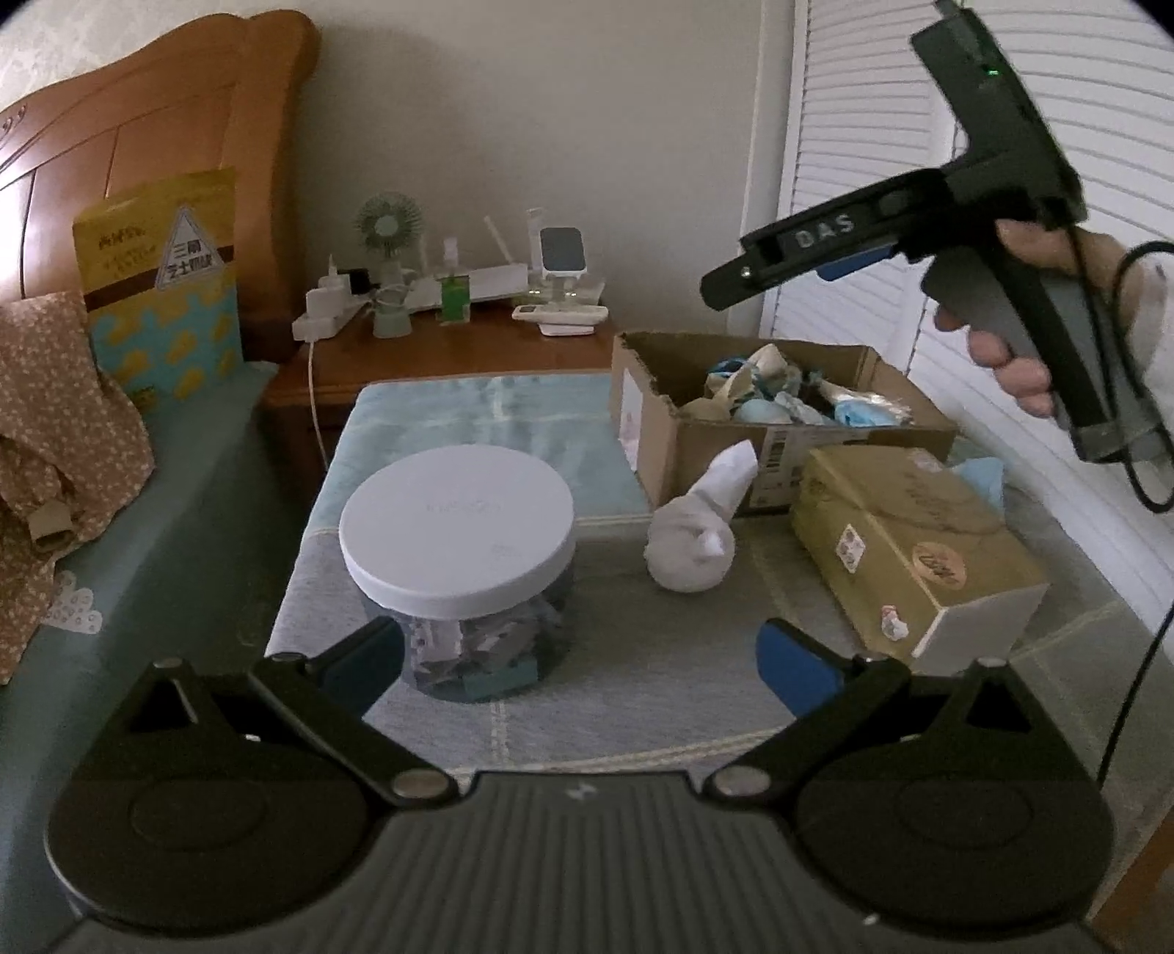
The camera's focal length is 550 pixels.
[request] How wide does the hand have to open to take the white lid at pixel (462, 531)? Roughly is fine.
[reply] That'd be about 9cm.
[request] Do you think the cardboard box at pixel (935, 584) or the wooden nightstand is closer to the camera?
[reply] The nearer one is the cardboard box.
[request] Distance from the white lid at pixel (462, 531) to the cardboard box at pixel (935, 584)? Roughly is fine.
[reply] My estimate is 20cm.
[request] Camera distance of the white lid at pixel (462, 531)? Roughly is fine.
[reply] It's roughly 21cm from the lens.
